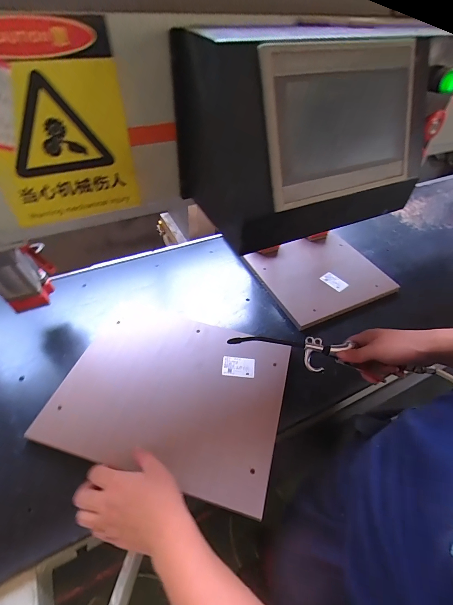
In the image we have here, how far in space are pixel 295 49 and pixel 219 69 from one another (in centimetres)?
8.0

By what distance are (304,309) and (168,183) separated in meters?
0.414

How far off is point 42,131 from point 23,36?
77 mm

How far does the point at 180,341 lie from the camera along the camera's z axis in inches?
24.53

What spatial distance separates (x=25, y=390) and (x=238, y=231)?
48.0 centimetres

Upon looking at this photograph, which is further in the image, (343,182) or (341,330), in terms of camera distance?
(341,330)

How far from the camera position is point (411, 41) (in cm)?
34.8

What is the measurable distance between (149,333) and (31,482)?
298mm

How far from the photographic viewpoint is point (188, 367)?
586mm

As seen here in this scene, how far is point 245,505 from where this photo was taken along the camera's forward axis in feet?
1.393

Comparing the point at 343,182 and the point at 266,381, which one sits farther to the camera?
the point at 266,381

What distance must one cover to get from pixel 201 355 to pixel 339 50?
489 mm

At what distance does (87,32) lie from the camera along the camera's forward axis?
0.282 m

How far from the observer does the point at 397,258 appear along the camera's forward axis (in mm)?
883

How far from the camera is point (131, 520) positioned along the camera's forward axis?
0.347 m

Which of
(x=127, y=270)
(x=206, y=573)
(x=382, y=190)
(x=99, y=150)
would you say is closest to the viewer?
(x=206, y=573)

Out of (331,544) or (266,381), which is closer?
(331,544)

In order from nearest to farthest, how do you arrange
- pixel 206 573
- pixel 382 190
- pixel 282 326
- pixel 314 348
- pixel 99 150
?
1. pixel 206 573
2. pixel 99 150
3. pixel 382 190
4. pixel 314 348
5. pixel 282 326

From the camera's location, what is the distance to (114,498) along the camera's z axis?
14.15 inches

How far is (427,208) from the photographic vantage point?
41.47 inches

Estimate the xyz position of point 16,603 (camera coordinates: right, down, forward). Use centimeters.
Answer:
(-26.5, 38.0, 38.4)

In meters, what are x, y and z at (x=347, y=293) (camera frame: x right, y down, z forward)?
(0.291, -0.022, 0.734)

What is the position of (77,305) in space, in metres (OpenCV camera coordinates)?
(-0.344, 0.008, 0.701)
